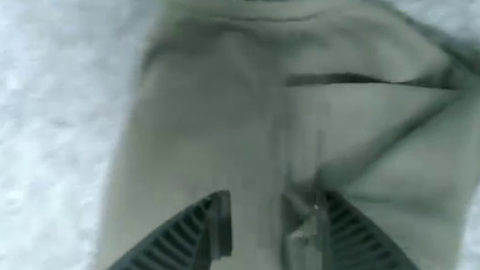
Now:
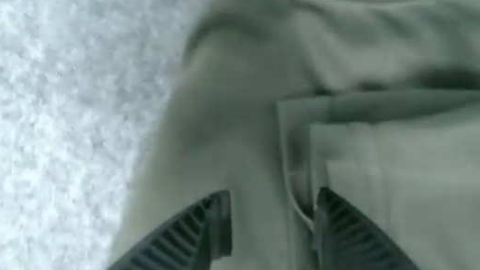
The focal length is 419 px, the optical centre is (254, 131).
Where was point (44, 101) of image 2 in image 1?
[22, 126]
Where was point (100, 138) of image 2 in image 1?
[73, 153]
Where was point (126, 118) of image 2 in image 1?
[94, 134]
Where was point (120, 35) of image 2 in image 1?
[83, 63]
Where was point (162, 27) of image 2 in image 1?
[118, 53]
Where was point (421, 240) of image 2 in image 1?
hidden
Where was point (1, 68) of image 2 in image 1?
out of view
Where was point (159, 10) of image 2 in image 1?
[115, 39]
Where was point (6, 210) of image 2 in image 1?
out of view
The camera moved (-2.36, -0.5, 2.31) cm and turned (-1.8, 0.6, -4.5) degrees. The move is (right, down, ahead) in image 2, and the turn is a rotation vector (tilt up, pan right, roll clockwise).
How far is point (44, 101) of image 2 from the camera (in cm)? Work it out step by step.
In image 1: (22, 126)
Lens distortion: small
Without the rotation = (22, 126) rotated by (1.8, -0.6, 4.5) degrees = (18, 94)
Parallax in x = 18 - 44 = -26 px
Pixels from centre = 18 - 254 = -236 px
Depth = (focal length × move right - pixels from centre × move ahead) / parallax = (419 × (-2.36) - (-236) × 2.31) / (-26) = (-988.84 - (-545.16)) / (-26) = -443.68 / (-26) = 17.1 cm
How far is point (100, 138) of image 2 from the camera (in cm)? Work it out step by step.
In image 1: (73, 153)
Lens distortion: small
Without the rotation = (73, 153) rotated by (1.8, -0.6, 4.5) degrees = (67, 125)
Parallax in x = 67 - 100 = -33 px
Pixels from centre = 67 - 254 = -187 px
Depth = (focal length × move right - pixels from centre × move ahead) / parallax = (419 × (-2.36) - (-187) × 2.31) / (-33) = (-988.84 - (-431.97)) / (-33) = -556.87 / (-33) = 16.9 cm
